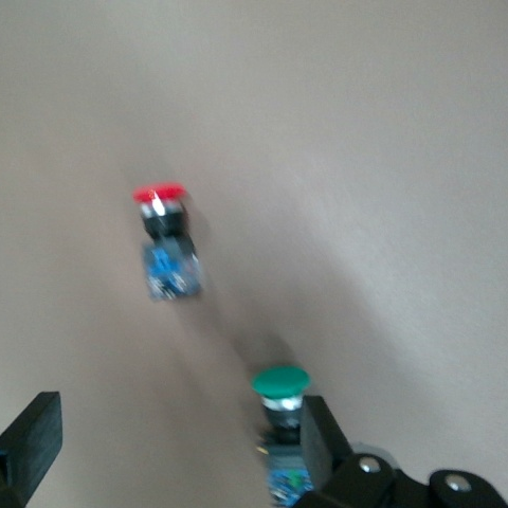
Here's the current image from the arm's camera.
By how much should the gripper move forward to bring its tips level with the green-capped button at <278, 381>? Around 4.1 inches to go.
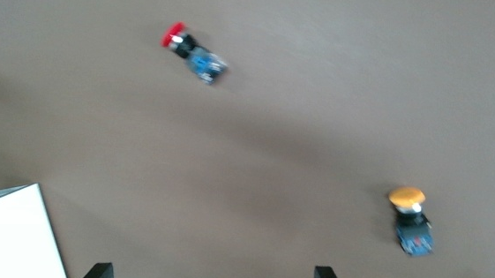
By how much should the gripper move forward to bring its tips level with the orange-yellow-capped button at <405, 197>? Around 10.0 inches to go.
